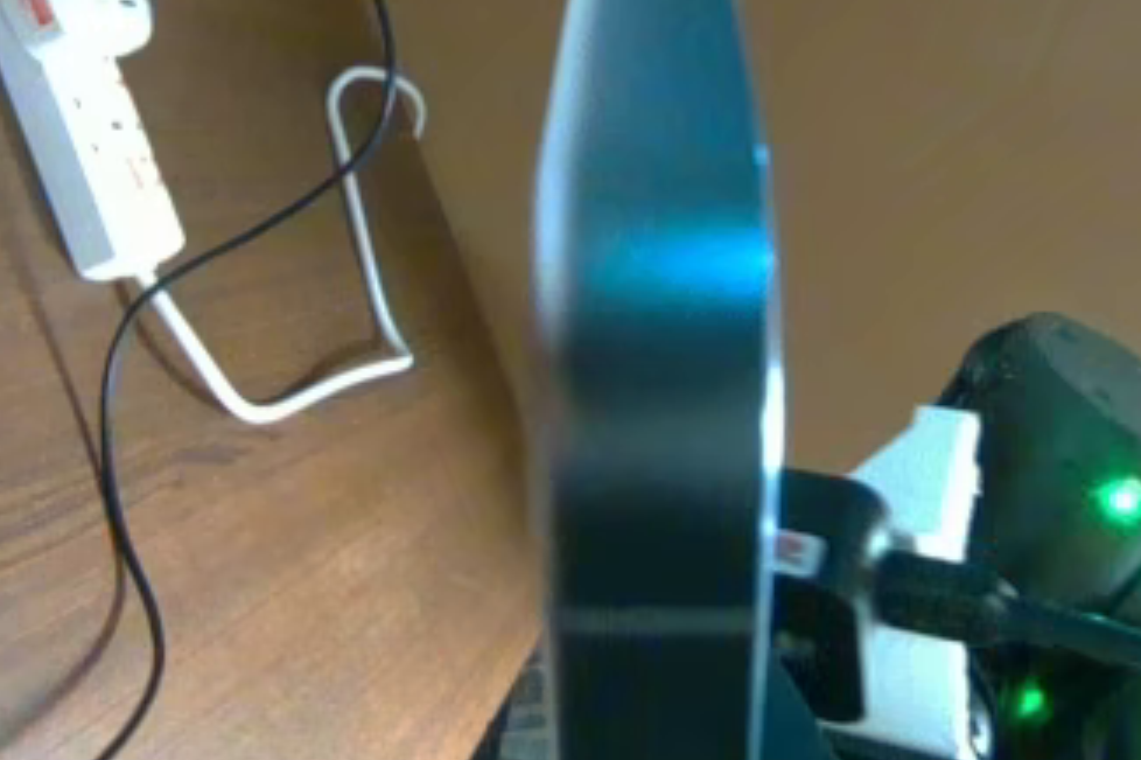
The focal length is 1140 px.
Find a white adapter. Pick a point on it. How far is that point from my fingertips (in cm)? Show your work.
Where the fingertips would meet: at (653, 673), depth ~ 9.5 cm
White adapter: at (68, 22), depth ~ 51.1 cm
Ahead = object depth - fingertip depth = 51.1 - 9.5 = 41.6 cm
Right of the fingertips ~ -26.9 cm
Down from the fingertips ~ -14.6 cm
Distance = sqrt(ahead**2 + right**2 + down**2) = sqrt(41.6**2 + (-26.9)**2 + (-14.6)**2) = 51.6 cm
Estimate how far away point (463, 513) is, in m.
0.827
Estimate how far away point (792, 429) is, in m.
0.904
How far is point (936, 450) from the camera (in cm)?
20.8
